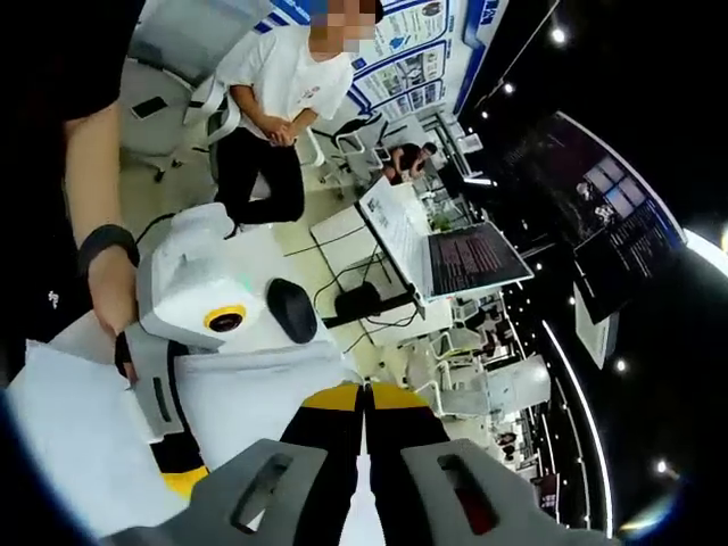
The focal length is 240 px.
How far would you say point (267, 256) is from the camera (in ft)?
1.123

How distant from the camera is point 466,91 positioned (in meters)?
2.888

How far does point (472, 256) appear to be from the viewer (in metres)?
0.554

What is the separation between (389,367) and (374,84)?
3.022 m

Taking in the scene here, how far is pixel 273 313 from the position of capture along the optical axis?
0.310 m

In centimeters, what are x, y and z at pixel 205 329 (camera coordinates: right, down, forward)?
(-9.6, 3.2, 11.9)

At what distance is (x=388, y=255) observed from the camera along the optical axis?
17.27 inches

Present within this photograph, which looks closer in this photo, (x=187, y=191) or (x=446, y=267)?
(x=446, y=267)

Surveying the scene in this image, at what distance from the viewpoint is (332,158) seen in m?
2.525

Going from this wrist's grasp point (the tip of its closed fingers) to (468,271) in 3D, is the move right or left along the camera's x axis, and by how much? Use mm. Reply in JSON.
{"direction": "right", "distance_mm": 226}

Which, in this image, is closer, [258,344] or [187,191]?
[258,344]

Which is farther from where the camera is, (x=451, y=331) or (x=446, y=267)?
(x=451, y=331)

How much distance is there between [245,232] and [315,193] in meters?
2.117

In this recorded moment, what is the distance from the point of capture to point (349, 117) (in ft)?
8.715

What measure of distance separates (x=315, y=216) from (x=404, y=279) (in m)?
1.828

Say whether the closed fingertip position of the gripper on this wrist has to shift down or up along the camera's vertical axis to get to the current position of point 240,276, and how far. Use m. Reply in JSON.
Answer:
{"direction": "up", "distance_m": 0.055}

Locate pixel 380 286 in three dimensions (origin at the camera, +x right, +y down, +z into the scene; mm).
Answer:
(144, 88, 2109)

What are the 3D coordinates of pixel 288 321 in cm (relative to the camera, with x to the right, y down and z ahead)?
(-10.2, 6.1, 30.8)

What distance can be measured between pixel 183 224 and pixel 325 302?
1735 mm

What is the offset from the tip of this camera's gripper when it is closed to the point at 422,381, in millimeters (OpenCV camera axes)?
(426, 735, 1508)

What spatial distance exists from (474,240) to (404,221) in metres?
0.208

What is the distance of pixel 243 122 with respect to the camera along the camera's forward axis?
665 millimetres

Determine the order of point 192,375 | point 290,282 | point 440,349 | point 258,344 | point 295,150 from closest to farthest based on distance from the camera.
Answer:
point 192,375
point 258,344
point 290,282
point 295,150
point 440,349

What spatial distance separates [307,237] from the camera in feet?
6.308

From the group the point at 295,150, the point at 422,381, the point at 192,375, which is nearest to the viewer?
the point at 192,375

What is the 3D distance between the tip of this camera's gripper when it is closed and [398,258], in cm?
34.9

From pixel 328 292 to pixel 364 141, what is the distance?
1.684 meters
